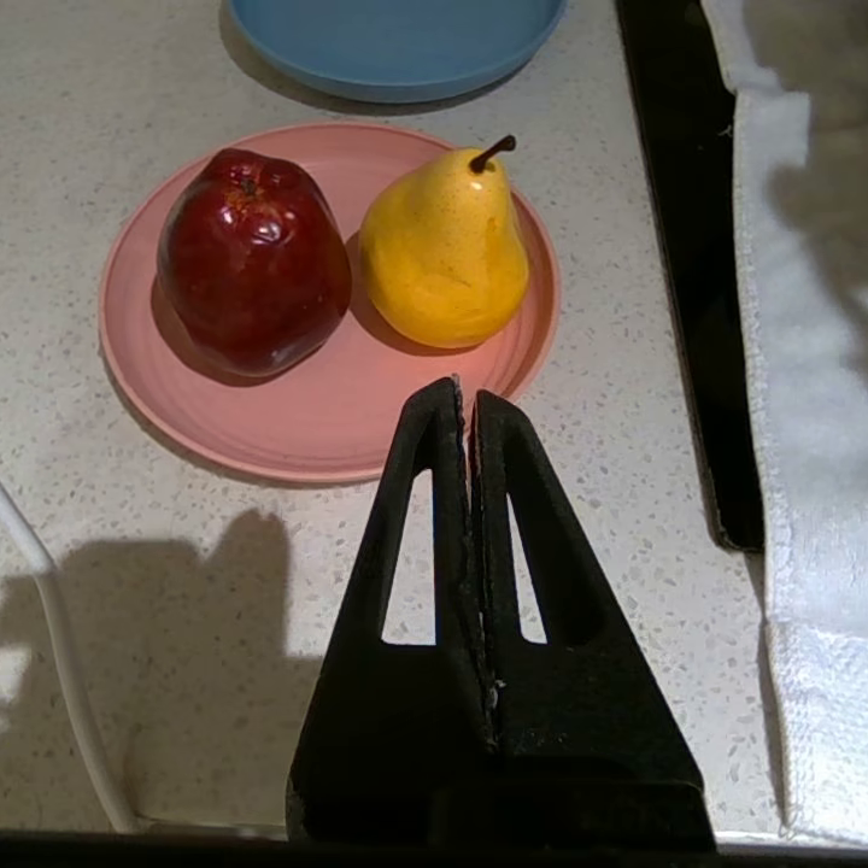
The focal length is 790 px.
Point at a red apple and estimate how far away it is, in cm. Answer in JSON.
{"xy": [251, 258], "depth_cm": 26.7}
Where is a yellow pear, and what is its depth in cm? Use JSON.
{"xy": [446, 246], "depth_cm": 28.4}
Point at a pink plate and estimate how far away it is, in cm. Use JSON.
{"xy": [320, 423], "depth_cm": 31.6}
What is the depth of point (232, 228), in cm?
26.5
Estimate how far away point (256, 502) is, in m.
0.305
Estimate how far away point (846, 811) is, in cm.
25.2
